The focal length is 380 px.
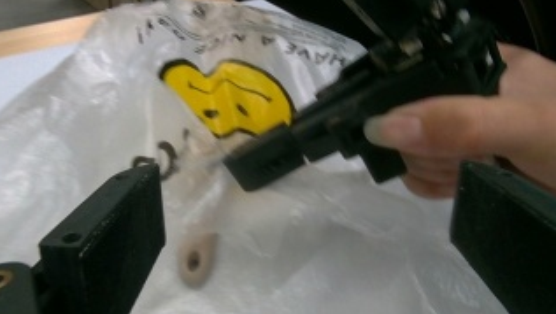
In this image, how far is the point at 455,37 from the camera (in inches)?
6.61

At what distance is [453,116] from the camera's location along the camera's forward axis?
152 millimetres

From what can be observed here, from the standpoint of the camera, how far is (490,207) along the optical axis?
3.43 inches

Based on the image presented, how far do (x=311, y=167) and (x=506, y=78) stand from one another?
0.518ft

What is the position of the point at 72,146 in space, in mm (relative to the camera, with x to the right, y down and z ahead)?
(-158, -8, 289)

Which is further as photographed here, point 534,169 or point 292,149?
point 292,149

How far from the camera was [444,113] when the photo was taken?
0.505 feet

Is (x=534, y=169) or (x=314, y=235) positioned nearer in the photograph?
(x=534, y=169)

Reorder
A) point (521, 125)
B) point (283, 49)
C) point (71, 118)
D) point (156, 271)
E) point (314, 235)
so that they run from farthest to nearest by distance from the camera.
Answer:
point (283, 49), point (71, 118), point (314, 235), point (156, 271), point (521, 125)

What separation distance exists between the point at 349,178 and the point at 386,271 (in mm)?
84

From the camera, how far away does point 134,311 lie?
207mm

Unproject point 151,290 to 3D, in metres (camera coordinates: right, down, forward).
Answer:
(-0.073, 0.077, 0.218)

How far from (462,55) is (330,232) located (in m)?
0.15

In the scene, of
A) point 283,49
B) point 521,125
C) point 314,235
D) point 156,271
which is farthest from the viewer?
point 283,49

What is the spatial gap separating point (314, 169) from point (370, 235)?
0.07 metres

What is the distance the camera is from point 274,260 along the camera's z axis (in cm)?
24.5

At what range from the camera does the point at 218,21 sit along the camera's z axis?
1.216 feet

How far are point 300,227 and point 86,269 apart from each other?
0.21m

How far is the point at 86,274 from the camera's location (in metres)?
0.06

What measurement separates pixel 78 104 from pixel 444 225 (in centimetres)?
31.7

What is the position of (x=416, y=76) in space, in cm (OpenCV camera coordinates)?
(6.3, -3.6, 17.4)

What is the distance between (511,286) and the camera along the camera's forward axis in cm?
8.1
